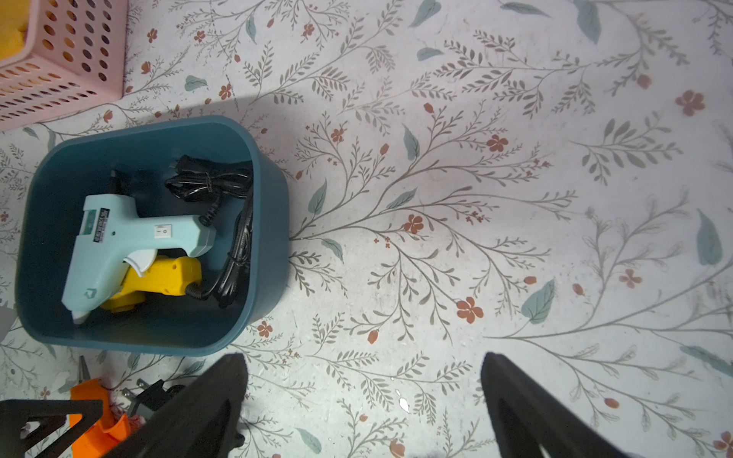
1. what's the forward distance to the yellow glue gun at <171, 274> from the fingertips along the gripper's pointing direction
Give it in centimeters. Digits only.
12
2. If I wanted my jaws lined up with the yellow glue gun at <171, 274>, how far would I slide sideways (centimeters)? Digits only. Use signs: + is right.
-17
3. Tell me the sideways offset of the teal storage box at <174, 325> relative to the end effector. Give it in centimeters. Digits only. Use signs: + is right.
-17
4. Is the pale-blue glue gun at <120, 241> left or right of the gripper, and by how much (centimeters)? Digits only. Count right as positive.
-21
